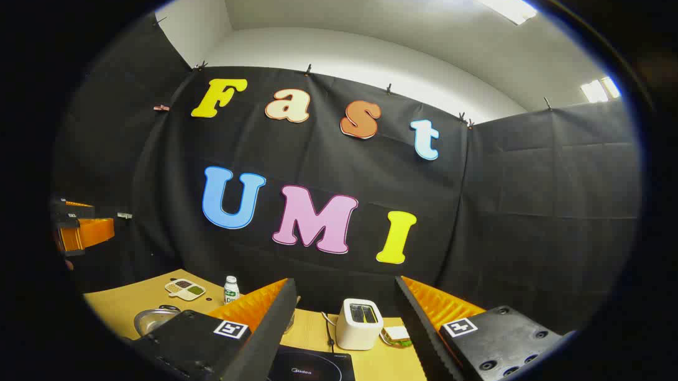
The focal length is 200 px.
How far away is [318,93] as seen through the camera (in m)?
1.07

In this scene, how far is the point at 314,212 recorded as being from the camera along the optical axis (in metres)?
1.01

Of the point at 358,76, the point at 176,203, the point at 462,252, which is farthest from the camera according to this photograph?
the point at 358,76

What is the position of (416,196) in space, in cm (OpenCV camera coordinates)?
(45.2, 3.7, 110.4)

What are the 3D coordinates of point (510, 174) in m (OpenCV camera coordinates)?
(0.999, -0.110, 0.849)

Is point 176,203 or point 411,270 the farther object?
point 411,270

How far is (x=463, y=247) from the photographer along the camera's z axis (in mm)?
996

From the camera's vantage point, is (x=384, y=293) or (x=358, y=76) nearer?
(x=384, y=293)

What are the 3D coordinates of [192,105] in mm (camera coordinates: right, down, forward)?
(-833, -539, 807)

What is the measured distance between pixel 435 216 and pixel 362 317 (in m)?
0.80

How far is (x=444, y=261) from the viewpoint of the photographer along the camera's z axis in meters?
1.07

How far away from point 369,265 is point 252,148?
3.062 feet

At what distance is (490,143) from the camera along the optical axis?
103.3cm

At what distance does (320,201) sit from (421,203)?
57.8 centimetres

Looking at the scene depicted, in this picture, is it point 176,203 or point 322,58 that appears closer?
point 176,203

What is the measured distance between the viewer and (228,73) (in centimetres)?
88.2

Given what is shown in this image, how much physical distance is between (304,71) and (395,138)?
747 mm

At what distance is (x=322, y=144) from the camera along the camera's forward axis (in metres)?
1.05

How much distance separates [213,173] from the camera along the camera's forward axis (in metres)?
0.86

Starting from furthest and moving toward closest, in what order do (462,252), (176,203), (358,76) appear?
(358,76) → (462,252) → (176,203)

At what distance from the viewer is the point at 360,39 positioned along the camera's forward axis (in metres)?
1.26

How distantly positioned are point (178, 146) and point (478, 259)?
5.842 feet

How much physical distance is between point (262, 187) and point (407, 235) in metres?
0.84
